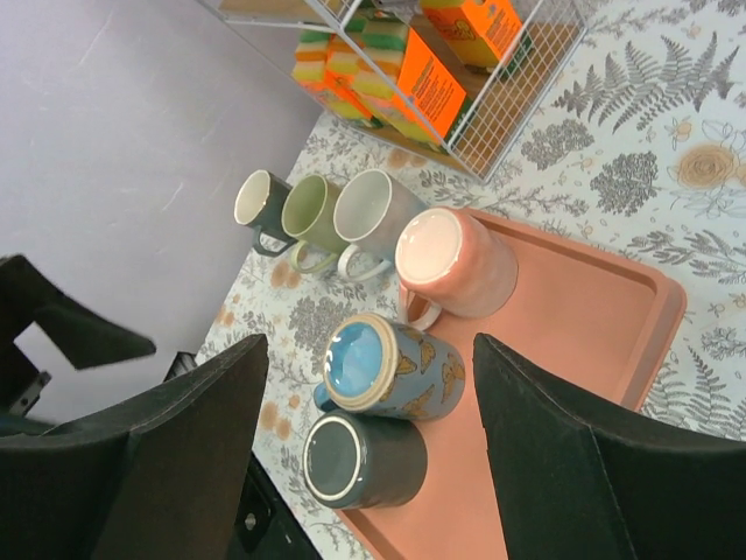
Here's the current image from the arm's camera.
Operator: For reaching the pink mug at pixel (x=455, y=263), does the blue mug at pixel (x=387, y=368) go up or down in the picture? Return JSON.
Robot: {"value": "up"}
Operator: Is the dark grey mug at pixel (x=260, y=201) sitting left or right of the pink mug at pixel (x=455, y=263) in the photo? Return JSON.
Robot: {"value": "left"}
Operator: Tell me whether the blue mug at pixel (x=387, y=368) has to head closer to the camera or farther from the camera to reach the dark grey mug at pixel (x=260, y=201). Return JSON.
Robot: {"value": "farther"}
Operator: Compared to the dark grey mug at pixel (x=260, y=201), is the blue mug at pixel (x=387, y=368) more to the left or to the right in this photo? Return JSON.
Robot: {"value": "right"}
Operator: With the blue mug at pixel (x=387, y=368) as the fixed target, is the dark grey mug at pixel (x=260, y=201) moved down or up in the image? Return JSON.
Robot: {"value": "down"}
